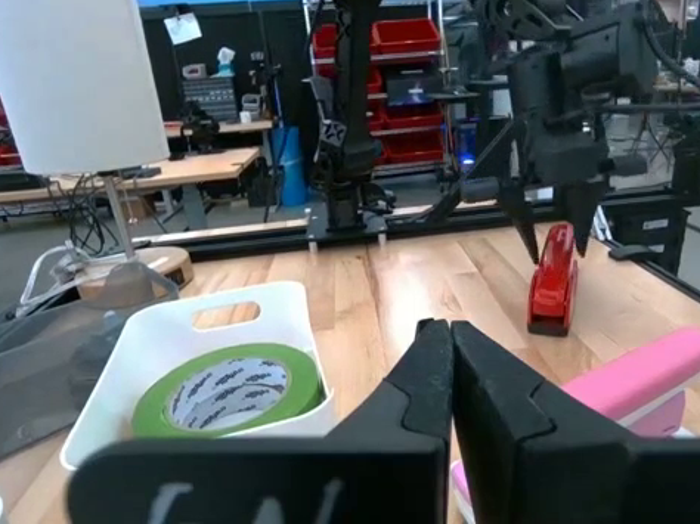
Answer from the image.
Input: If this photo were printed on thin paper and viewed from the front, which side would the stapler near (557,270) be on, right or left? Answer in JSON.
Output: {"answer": "right"}
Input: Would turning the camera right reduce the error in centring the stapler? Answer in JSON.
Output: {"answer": "yes"}
